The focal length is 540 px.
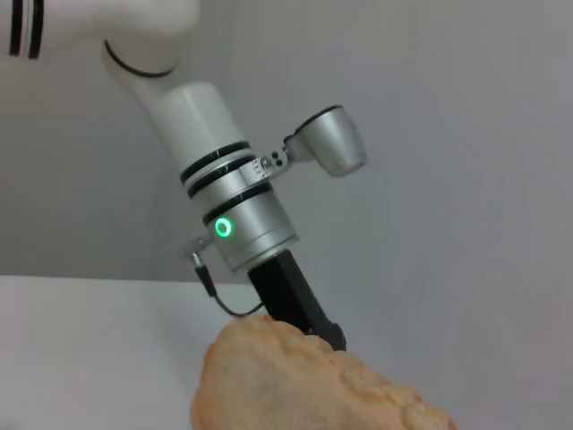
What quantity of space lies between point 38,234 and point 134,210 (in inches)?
8.82

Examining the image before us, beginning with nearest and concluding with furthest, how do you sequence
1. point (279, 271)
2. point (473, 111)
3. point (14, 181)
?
1. point (279, 271)
2. point (473, 111)
3. point (14, 181)

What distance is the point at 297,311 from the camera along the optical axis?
14.69 inches

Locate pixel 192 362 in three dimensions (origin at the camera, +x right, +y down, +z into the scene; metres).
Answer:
(-0.114, 0.165, 0.614)

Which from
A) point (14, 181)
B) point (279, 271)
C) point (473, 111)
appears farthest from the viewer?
point (14, 181)

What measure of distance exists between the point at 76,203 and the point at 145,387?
2.577 feet

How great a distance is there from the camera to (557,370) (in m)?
0.459

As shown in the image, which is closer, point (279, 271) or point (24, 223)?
point (279, 271)

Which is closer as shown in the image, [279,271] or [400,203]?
[279,271]

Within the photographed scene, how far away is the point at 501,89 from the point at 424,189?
0.132 m

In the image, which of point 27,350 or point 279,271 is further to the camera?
point 27,350

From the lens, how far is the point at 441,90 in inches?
22.87

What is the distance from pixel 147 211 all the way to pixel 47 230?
22.8 centimetres

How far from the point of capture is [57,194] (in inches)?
47.96

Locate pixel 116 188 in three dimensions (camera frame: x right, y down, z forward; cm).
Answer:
(-39.7, -6.2, 123.0)

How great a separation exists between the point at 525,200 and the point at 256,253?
10.47 inches

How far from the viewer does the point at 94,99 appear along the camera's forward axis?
1138mm

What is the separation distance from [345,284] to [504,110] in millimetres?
316

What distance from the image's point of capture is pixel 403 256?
63.0 centimetres

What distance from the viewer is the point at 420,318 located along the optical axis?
1.976ft

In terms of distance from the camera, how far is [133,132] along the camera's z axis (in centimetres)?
118.9

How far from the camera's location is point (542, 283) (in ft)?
1.549

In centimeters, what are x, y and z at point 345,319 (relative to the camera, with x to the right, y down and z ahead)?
(7.1, 14.0, 73.2)
